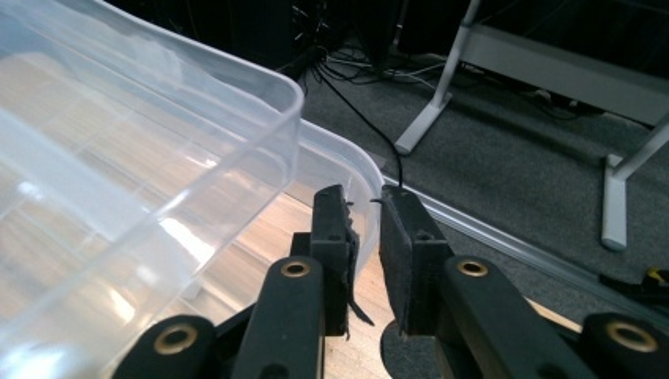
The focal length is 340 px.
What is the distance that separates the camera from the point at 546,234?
115.1 centimetres

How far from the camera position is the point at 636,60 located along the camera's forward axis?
1.293 m

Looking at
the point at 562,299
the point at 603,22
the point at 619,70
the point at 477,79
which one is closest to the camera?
the point at 562,299

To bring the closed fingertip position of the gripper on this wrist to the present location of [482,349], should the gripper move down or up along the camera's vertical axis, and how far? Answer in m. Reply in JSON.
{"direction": "down", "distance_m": 0.019}

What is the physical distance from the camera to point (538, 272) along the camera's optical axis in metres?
1.054

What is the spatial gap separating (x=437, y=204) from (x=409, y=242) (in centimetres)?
116.5

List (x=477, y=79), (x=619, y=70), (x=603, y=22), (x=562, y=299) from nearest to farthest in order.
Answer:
(x=562, y=299) < (x=619, y=70) < (x=603, y=22) < (x=477, y=79)

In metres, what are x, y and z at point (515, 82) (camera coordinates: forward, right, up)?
(1.625, 0.863, 0.507)

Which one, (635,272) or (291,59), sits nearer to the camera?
(635,272)

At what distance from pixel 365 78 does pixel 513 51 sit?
655mm

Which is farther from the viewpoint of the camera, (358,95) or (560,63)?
(358,95)

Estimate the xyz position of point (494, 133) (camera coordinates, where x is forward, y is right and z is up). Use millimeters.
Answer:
(1471, 691, 240)

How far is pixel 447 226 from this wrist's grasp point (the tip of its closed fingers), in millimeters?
1091

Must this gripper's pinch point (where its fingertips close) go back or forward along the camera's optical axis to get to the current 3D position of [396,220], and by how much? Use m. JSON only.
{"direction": "back", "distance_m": 0.025}

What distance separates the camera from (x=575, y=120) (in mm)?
1586

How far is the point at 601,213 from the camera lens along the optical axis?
47.82 inches

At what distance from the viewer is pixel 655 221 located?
4.014 feet

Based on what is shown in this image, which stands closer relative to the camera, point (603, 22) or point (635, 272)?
point (635, 272)

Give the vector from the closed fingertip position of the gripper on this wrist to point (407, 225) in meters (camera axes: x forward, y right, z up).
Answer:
(-0.029, 0.009, -0.002)

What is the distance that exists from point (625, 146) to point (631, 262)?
2.172 ft

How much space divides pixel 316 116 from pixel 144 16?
69.9 cm

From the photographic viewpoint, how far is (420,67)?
5.629ft

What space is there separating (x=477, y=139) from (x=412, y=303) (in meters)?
1.494

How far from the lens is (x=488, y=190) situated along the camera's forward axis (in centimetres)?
125.6

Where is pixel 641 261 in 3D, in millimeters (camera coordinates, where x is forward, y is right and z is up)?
(1110, 1002, -235)

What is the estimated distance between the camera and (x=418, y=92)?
5.313ft

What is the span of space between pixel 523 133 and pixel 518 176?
28.0 cm
